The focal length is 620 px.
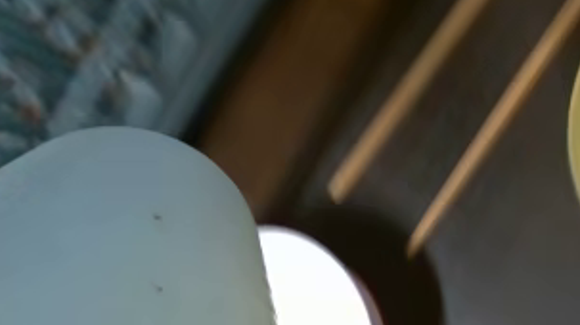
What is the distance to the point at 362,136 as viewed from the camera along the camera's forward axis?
1.139 feet

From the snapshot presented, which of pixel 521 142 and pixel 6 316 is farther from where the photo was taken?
pixel 521 142

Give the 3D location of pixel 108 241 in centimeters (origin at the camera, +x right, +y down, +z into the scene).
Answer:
(-2.5, 1.1, 8.4)

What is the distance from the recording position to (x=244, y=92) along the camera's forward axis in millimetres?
395

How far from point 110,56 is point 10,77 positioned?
0.207 m

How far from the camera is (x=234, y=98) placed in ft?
1.309

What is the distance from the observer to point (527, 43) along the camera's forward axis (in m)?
0.313

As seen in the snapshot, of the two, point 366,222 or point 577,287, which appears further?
point 366,222

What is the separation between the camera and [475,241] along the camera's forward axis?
30.8 centimetres

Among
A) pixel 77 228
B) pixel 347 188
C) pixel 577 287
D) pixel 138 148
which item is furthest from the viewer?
pixel 347 188

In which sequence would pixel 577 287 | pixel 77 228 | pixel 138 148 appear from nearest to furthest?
pixel 77 228 < pixel 138 148 < pixel 577 287

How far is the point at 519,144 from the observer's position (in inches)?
12.03

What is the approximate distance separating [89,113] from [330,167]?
0.135m

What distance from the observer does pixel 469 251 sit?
12.15 inches

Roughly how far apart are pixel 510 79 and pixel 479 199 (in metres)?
0.062

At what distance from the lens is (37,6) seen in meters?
0.483

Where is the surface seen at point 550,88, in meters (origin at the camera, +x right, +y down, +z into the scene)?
(0.126, -0.036, 0.303)

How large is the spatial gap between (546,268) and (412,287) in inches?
2.58

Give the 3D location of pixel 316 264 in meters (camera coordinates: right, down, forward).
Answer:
(0.013, 0.051, 0.309)

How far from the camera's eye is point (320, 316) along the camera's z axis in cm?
33.0

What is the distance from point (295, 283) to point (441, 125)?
115 mm

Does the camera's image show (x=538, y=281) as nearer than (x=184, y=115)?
Yes

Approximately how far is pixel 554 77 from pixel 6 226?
28.1cm
